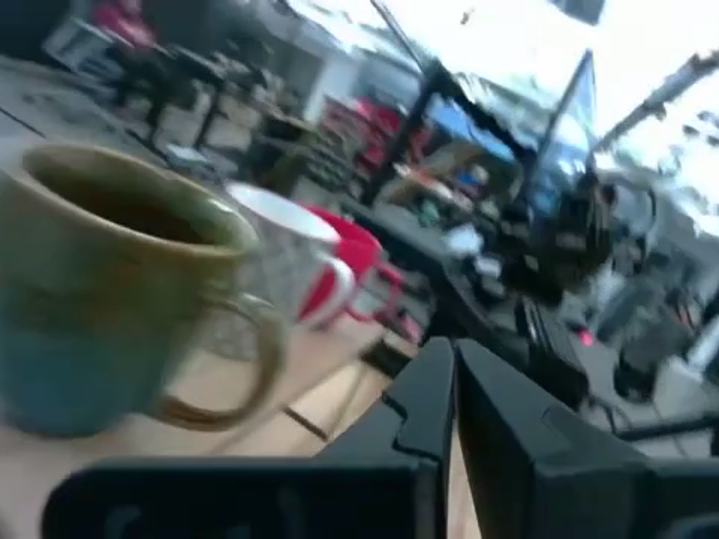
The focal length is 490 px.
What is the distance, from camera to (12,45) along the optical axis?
11.717 ft

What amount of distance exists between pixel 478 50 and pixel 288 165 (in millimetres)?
1477

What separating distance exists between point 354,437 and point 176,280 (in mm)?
150

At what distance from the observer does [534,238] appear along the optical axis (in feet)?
1.879

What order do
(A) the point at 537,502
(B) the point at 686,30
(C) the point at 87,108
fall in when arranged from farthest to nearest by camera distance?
1. (C) the point at 87,108
2. (B) the point at 686,30
3. (A) the point at 537,502

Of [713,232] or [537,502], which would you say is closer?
[537,502]

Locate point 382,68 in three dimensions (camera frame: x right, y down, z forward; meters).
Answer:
(0.164, -1.358, 3.283)

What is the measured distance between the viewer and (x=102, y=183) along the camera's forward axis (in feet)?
0.775

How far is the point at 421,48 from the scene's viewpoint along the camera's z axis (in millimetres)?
3263

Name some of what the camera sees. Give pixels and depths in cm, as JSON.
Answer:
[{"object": "brown mug", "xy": [105, 285], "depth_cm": 18.6}]

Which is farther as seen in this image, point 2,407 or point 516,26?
point 516,26

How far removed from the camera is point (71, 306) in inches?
7.43

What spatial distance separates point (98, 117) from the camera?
11.271 ft

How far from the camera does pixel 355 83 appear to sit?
3349 mm

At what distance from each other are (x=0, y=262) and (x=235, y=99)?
11.251ft

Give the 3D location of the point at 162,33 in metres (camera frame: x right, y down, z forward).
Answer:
(-1.347, -1.629, 3.506)

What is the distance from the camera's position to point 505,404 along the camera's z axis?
0.230ft

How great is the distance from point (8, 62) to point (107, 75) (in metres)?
0.678
